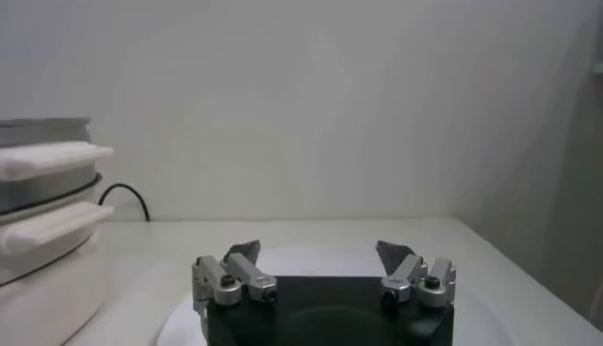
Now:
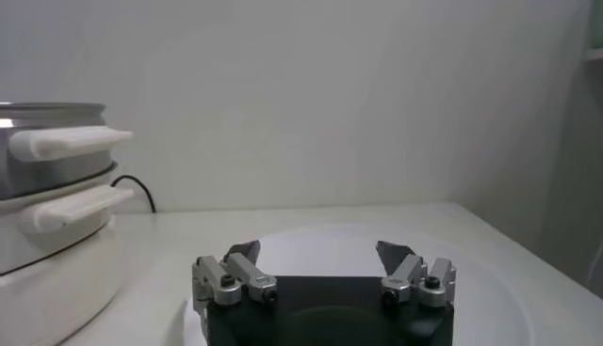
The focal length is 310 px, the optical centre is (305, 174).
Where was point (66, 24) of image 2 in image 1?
[63, 30]
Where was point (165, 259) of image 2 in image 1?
[152, 273]
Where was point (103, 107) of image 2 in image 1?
[87, 120]
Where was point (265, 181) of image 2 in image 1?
[259, 192]
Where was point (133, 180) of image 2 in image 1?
[126, 188]
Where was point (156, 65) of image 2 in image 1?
[152, 72]
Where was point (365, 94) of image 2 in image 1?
[362, 105]
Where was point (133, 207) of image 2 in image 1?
[124, 215]
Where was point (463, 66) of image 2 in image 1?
[464, 78]
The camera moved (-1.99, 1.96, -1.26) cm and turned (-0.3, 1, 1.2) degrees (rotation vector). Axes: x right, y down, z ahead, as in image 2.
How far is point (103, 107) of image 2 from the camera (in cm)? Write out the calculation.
Same point in image 1: (87, 120)
Lens distortion: small
With the camera's turn undone = (87, 120) rotated by (0.3, -1, -1.2) degrees = (77, 122)
Parallax in x = 77 - 103 = -26 px
Pixels from centre = 77 - 305 = -228 px
Depth = (focal length * move right - pixels from centre * move ahead) / parallax = (310 * (-1.99) - (-228) * (-1.26)) / (-26) = (-616.9 - 287.28) / (-26) = -904.18 / (-26) = 34.8 cm
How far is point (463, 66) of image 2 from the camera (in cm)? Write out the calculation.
Same point in image 1: (464, 78)
Lens distortion: small
With the camera's turn undone = (464, 78) rotated by (0.3, -1, -1.2) degrees = (455, 74)
Parallax in x = 455 - 463 = -8 px, too small to triangulate
Estimated depth ≈ 56.7 cm
